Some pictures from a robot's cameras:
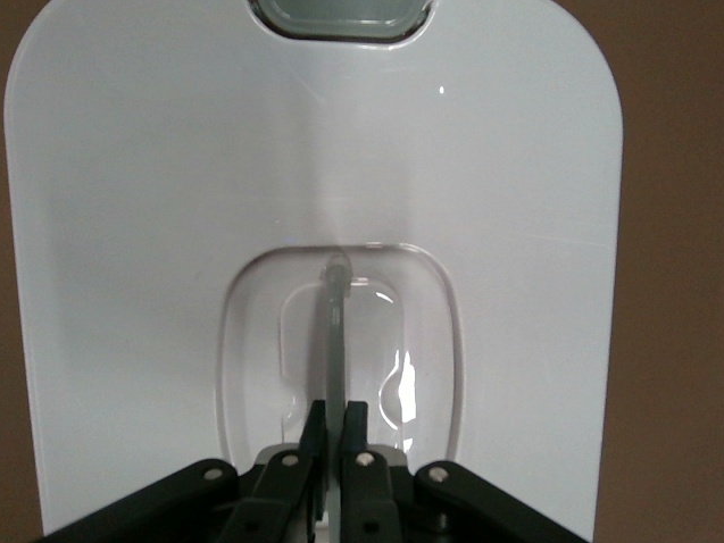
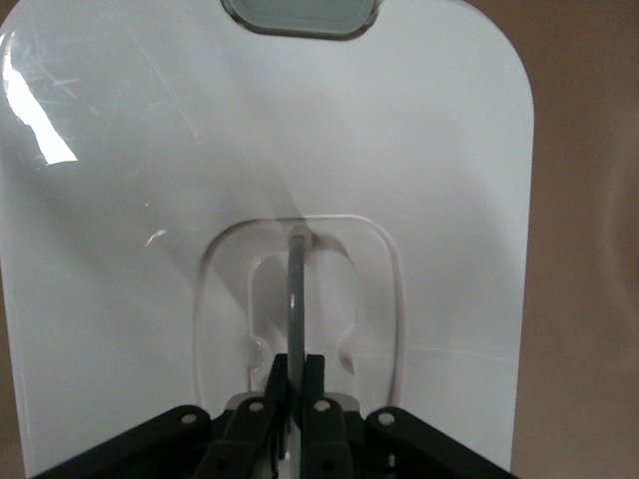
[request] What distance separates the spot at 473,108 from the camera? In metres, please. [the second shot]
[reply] 0.168 m
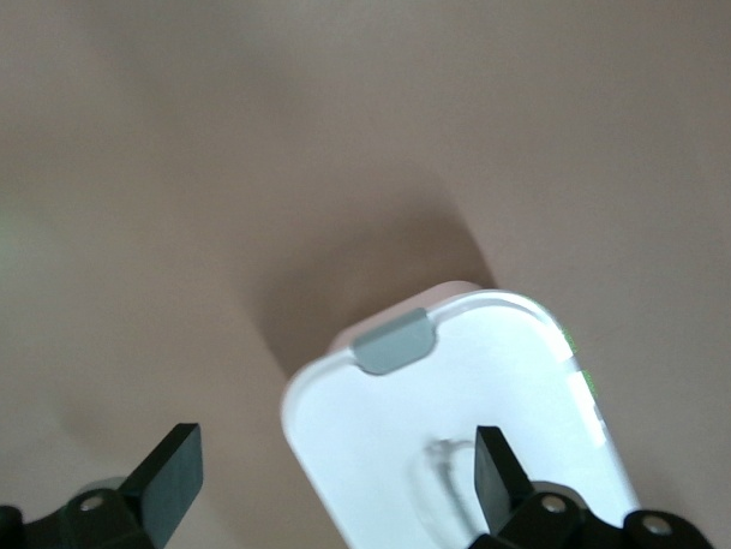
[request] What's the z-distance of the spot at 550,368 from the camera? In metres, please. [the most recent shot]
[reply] 0.357 m
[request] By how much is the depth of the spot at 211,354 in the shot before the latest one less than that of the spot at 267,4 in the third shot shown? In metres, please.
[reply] 0.279 m
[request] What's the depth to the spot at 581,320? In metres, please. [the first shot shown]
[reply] 0.183 m
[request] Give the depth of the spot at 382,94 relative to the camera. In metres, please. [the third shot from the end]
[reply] 0.160 m
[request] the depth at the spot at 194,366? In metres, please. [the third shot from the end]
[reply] 0.162 m
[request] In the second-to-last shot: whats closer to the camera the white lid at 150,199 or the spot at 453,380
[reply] the white lid at 150,199
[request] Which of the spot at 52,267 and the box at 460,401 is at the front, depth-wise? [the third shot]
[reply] the box at 460,401
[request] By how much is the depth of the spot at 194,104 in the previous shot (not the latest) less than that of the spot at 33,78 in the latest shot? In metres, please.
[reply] 0.325 m
